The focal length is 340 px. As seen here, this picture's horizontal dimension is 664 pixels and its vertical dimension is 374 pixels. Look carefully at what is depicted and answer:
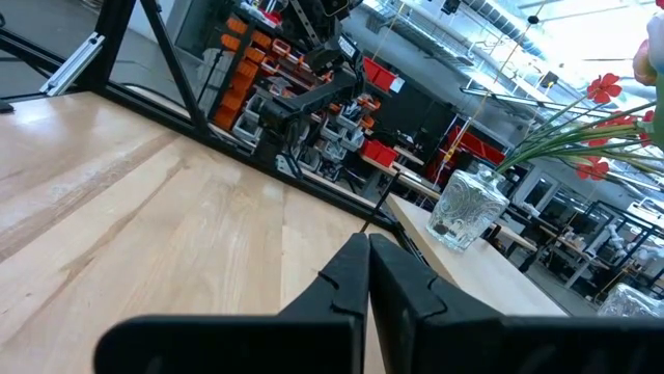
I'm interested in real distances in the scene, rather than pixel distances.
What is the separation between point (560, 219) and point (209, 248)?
5.34 metres

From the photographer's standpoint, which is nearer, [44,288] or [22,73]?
[44,288]

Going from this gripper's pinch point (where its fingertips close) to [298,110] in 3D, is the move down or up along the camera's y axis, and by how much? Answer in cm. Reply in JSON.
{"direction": "up", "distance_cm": 18.7}

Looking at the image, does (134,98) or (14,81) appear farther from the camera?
(134,98)

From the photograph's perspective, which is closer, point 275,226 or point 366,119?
point 275,226

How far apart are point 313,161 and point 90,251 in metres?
2.15

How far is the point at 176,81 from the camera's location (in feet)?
2.20

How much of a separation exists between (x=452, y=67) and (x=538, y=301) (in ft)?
16.49

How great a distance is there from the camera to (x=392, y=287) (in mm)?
75

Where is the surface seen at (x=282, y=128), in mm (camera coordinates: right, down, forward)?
(-109, -130, 721)

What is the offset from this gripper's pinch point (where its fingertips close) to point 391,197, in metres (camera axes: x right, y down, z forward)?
(0.069, -0.006, 0.349)

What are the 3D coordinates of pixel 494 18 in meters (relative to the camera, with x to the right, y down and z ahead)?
(2.216, -2.348, 4.568)

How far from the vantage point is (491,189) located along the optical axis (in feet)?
1.23

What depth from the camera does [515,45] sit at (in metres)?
4.61

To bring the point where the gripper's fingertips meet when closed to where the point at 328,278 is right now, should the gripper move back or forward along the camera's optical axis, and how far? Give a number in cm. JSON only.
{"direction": "back", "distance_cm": 3.7}

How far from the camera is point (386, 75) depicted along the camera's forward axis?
7.541 ft

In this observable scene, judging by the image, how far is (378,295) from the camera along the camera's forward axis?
0.290ft

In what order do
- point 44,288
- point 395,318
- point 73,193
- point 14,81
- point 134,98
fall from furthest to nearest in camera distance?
point 134,98 > point 14,81 > point 73,193 > point 44,288 > point 395,318

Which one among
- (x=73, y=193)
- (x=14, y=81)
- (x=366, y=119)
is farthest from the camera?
(x=366, y=119)

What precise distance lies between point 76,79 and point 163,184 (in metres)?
0.34

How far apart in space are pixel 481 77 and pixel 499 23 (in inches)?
28.74

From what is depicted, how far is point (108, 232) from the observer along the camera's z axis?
33.8 centimetres

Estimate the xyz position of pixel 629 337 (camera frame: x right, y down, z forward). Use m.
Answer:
(0.031, 0.015, 0.035)

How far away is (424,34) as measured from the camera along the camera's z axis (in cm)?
471.2

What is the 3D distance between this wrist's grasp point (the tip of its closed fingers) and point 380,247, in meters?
0.02

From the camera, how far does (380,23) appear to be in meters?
4.69

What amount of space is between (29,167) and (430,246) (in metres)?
0.44
